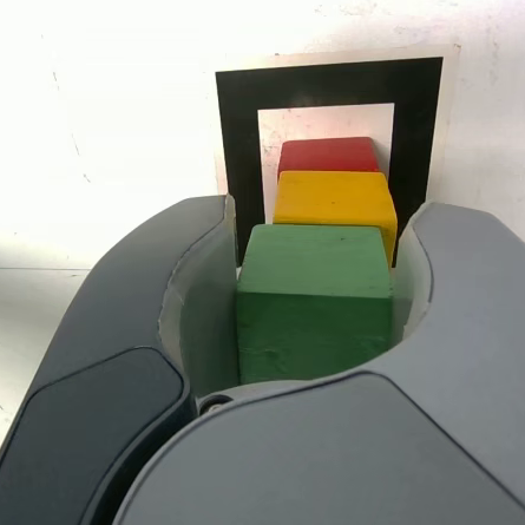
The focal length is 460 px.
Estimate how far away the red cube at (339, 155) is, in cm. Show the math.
True span ≈ 4.2 cm
Opposite edges: (280, 156), (376, 155)
Span in the image = √((376 - 280)² + (156 - 155)²) = 96 px
Distance from the camera = focal length × true span / span in the image = 460 × 4.2 / 96 = 20.1 cm
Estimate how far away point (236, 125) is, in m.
0.22
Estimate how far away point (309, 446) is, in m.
0.06
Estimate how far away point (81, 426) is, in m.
0.07
